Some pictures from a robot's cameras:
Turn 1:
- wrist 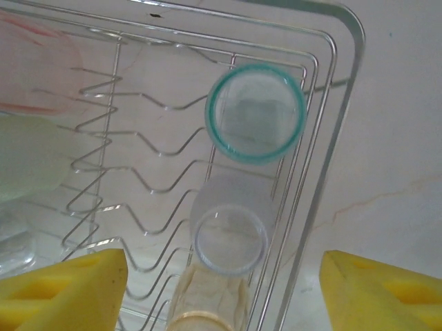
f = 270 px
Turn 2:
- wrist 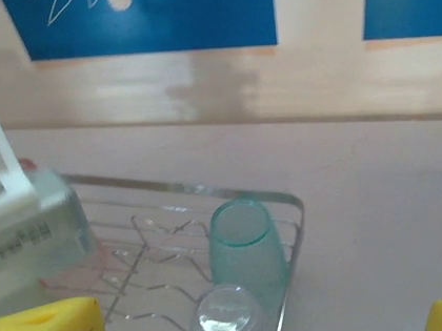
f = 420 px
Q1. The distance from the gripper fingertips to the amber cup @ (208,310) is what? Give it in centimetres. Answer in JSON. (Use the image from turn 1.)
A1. {"value_cm": 12.5}

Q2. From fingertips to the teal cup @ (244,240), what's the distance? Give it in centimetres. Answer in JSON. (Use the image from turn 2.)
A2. {"value_cm": 25.3}

